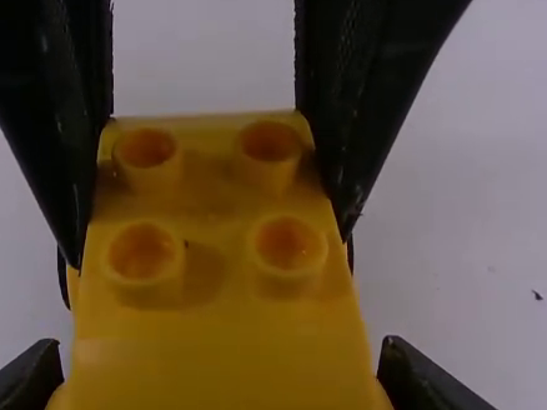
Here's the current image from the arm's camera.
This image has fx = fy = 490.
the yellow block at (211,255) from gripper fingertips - 4.3 centimeters.
